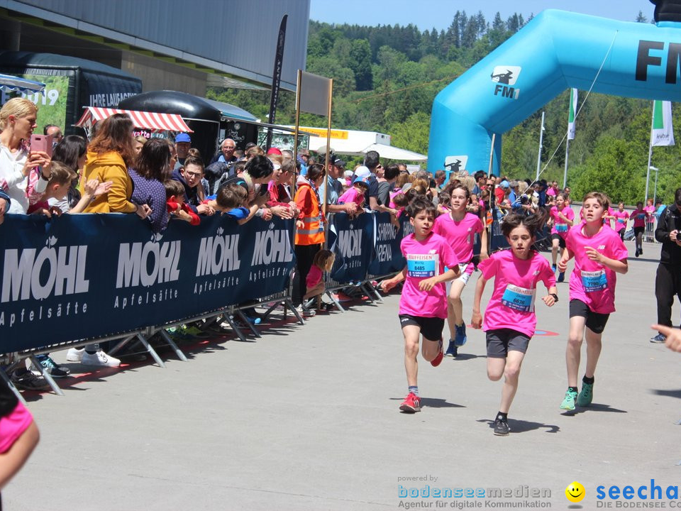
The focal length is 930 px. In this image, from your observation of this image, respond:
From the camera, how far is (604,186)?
62.6m

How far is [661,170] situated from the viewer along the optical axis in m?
72.7

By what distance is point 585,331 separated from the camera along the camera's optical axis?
27.4 feet

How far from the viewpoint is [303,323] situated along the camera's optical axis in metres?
11.8

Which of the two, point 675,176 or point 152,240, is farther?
point 675,176

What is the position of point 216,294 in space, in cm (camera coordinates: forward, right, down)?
(1001, -134, 42)

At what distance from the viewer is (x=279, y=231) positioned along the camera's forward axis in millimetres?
11513

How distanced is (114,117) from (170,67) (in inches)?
946

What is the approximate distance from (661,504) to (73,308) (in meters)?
4.60

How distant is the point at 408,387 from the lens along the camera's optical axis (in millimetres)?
7457

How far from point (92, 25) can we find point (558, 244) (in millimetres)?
16625

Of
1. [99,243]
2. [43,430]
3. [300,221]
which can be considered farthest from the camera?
[300,221]

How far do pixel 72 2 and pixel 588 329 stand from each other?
1827 centimetres

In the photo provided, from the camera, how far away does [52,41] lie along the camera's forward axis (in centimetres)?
2615

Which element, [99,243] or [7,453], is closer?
[7,453]

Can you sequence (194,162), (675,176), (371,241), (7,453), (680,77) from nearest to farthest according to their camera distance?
(7,453)
(194,162)
(371,241)
(680,77)
(675,176)

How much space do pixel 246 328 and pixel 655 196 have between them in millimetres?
50503

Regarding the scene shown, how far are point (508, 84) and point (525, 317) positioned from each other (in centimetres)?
1772

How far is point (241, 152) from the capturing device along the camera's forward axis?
16716 mm

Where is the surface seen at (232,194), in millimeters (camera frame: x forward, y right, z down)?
(9868, -1151, -646)

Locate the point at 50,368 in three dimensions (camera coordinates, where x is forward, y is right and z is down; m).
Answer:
(7.74, -2.42, 0.94)

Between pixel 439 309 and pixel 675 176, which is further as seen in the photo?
pixel 675 176

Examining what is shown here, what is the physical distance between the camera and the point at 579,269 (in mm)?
8157
